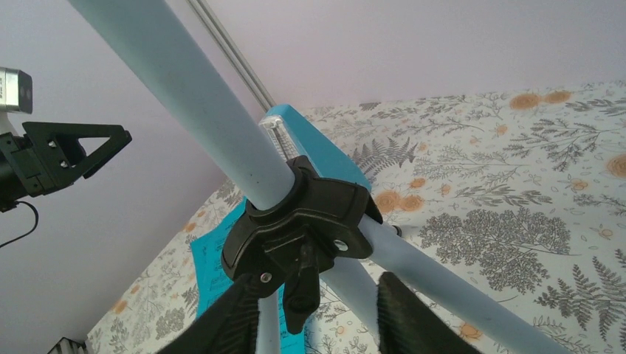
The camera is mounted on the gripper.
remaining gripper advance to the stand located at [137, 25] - 25mm.
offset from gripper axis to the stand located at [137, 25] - 52mm left, 73mm up.
